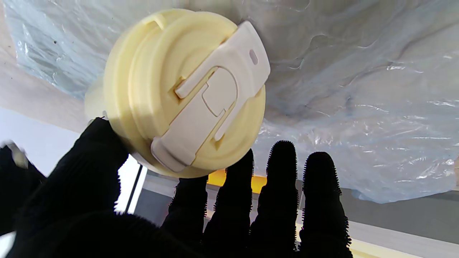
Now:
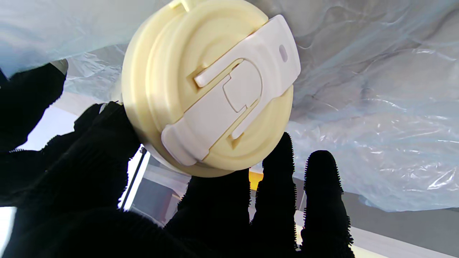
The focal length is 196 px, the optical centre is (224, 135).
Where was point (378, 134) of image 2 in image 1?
[367, 135]
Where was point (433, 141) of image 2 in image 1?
[415, 138]
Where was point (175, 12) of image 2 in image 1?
moved
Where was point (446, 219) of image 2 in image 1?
[437, 206]
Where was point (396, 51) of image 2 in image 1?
[373, 68]
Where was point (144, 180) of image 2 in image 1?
[144, 190]
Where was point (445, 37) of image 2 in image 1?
[412, 56]
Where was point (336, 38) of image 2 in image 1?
[322, 60]
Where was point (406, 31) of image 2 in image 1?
[380, 53]
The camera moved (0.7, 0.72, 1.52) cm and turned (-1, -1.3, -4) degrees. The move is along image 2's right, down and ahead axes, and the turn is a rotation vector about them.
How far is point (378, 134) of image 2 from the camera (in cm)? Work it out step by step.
Match in image 1: (367, 135)
Lens distortion: small
With the camera's turn undone = (367, 135) rotated by (1, 1.3, 4) degrees = (374, 142)
Disparity in y = 142 - 134 = 8 px, too small to triangulate
Depth by eye ≈ 18.5 cm
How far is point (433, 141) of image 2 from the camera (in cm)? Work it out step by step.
Match in image 1: (415, 138)
Lens distortion: small
With the camera's turn undone = (415, 138) rotated by (1, 1.3, 4) degrees = (423, 148)
Disparity in x = 423 - 433 = -10 px
Pixels from centre = 423 - 224 = 199 px
Depth = (focal length * move right - pixels from centre * move ahead) / disparity = (196 * 0.7 - 199 * 1.52) / (-10) = (137.2 - 302.48) / (-10) = -165.28 / (-10) = 16.5 cm
